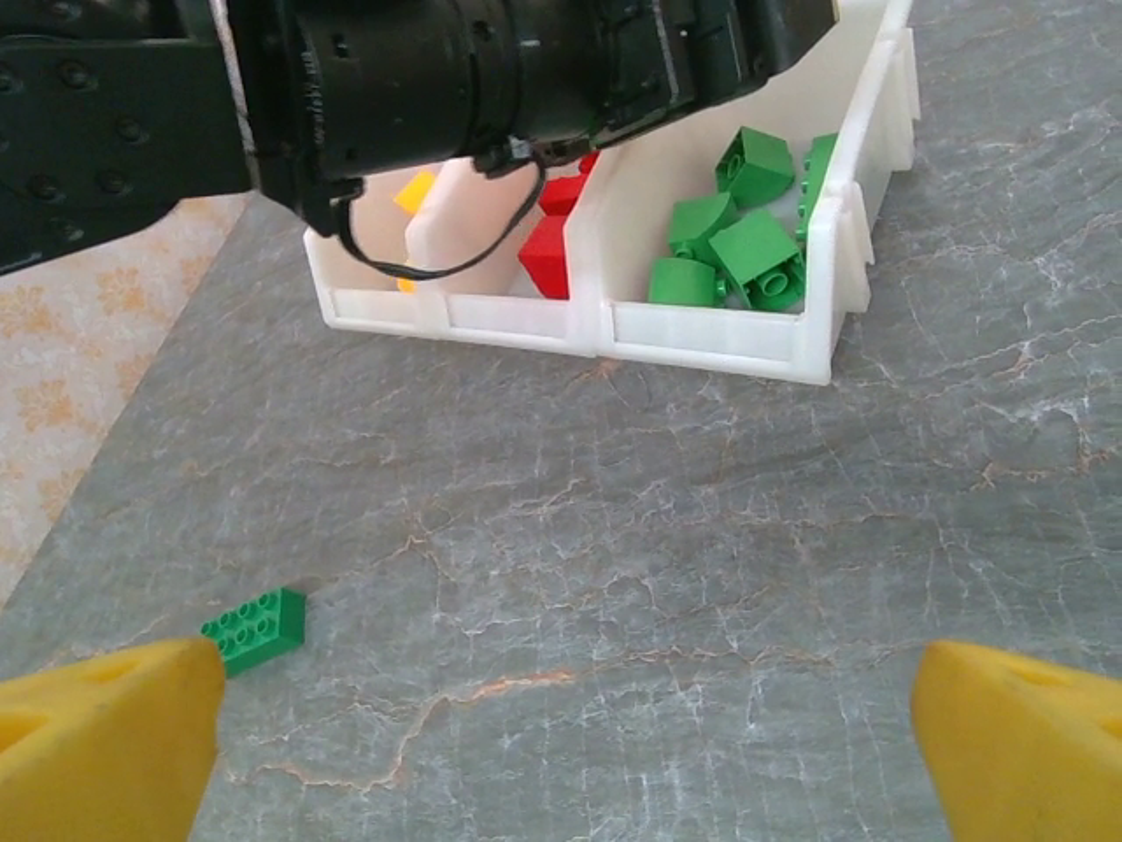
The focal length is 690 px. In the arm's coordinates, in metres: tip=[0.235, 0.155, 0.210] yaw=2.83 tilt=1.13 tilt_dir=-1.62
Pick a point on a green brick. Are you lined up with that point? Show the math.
Green brick: pixel (698, 218)
Where the gripper would land if lowered straight down: (851, 801)
Gap right in the image ~ -0.008 m
Gap up in the image ~ 0.265 m
Image right, in the arm's axes = (cos(yaw), sin(yaw)) = (cos(2.83), sin(2.83)) = (-0.952, 0.307)
Image up, in the arm's axes = (-sin(yaw), cos(yaw)) = (-0.307, -0.952)
Move = gap right * image right + gap up * image up = -0.008 * (-0.952, 0.307) + 0.265 * (-0.307, -0.952) = (-0.074, -0.255) m
Target = tip + move = (0.235, 0.155) + (-0.074, -0.255) = (0.161, -0.100) m
Distance to move = sqrt((-0.074)**2 + (-0.255)**2) = 0.266 m
Lined up (within 0.02 m)? 0.266 >= 0.02, so no
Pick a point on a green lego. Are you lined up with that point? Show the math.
Green lego: pixel (263, 630)
Where the gripper would land if lowered straight down: (851, 801)
Gap right in the image ~ -0.292 m
Gap up in the image ~ 0.097 m
Image right, in the arm's axes = (cos(yaw), sin(yaw)) = (cos(2.83), sin(2.83)) = (-0.952, 0.307)
Image up, in the arm's axes = (-sin(yaw), cos(yaw)) = (-0.307, -0.952)
Move = gap right * image right + gap up * image up = -0.292 * (-0.952, 0.307) + 0.097 * (-0.307, -0.952) = (0.248, -0.182) m
Target = tip + move = (0.235, 0.155) + (0.248, -0.182) = (0.483, -0.027) m
Distance to move = sqrt(0.248**2 + (-0.182)**2) = 0.308 m
Lined up (within 0.02 m)? 0.308 >= 0.02, so no
